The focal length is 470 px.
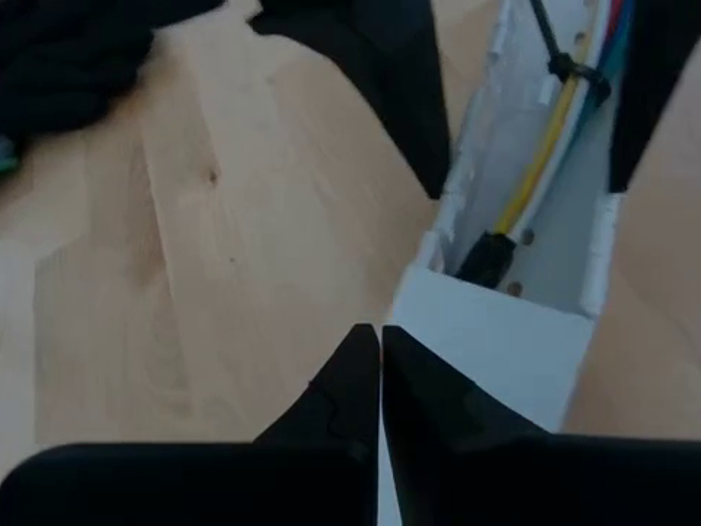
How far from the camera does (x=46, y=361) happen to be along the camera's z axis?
237mm

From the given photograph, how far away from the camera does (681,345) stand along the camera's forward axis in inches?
6.54

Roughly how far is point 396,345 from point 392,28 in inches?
3.46

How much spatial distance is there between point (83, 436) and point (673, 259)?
0.839 feet

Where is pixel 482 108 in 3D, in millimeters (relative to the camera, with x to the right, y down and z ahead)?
(46, -54, 168)

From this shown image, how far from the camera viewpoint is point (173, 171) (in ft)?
0.877

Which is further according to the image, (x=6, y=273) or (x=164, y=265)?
(x=6, y=273)

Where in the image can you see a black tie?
(567, 66)

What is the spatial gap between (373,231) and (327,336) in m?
0.051

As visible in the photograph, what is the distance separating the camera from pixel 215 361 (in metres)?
0.207

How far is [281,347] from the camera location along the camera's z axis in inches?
7.89

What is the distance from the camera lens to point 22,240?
284mm

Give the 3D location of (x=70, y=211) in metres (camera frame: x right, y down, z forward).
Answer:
(-0.171, -0.032, 0.282)

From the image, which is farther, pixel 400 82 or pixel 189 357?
pixel 189 357

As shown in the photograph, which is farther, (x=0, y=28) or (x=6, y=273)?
(x=0, y=28)

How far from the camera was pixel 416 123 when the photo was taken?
0.146 m

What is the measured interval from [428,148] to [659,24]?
0.209 ft

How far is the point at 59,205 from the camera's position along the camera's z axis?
11.34 inches
